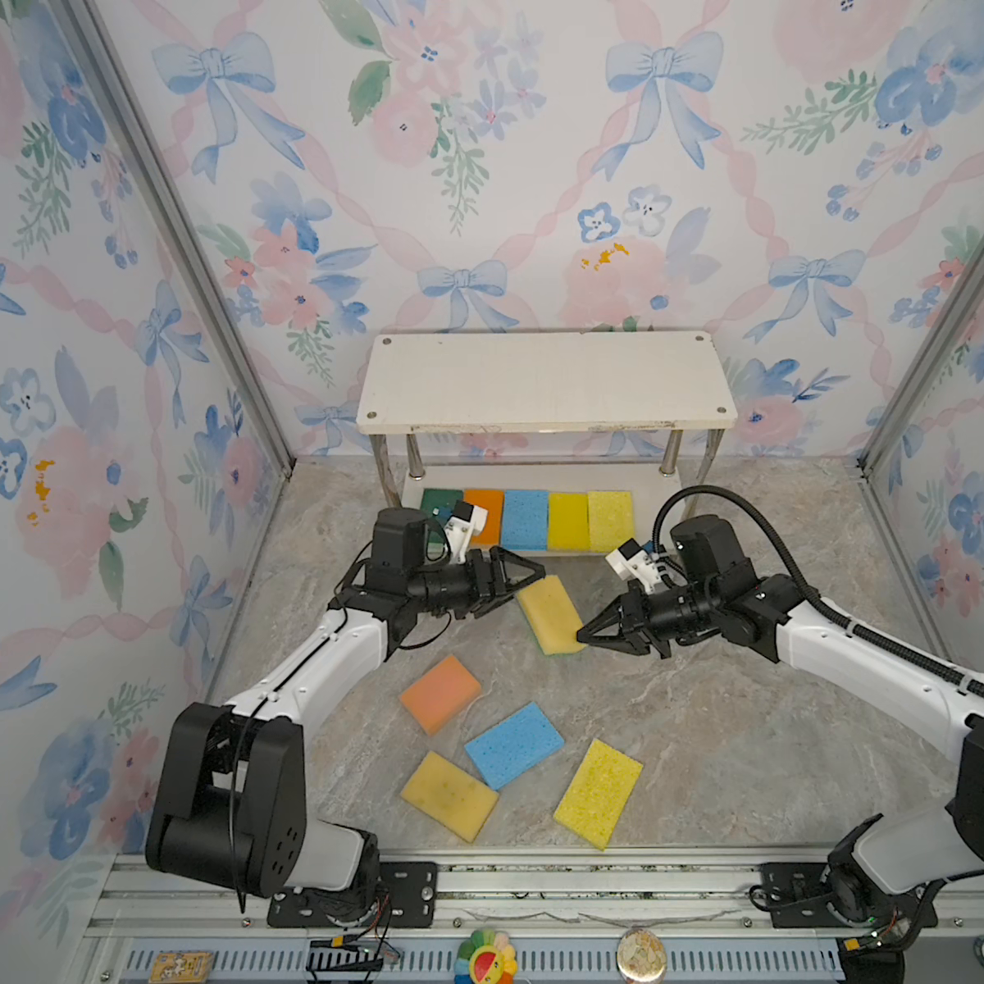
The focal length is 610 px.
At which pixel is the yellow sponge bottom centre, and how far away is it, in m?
(594, 804), 0.814 m
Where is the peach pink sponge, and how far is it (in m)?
(439, 696), 0.909 m
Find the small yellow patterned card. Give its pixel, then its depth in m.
(165, 964), 0.701 m
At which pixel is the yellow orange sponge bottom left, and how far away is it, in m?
(454, 799), 0.813 m
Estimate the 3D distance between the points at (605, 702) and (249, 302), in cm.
85.4
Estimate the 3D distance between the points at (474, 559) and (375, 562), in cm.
11.9
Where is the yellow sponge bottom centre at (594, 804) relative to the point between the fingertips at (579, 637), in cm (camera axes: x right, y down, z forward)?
2.3, 23.0, 4.4
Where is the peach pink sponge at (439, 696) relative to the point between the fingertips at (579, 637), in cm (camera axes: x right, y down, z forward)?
-20.0, 11.3, 13.9
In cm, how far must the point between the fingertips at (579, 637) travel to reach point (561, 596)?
6.3
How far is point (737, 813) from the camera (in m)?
0.822
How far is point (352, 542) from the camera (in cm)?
110.6
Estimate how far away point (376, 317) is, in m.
1.027
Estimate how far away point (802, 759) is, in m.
0.868
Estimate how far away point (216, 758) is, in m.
0.478
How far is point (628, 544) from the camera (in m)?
0.797
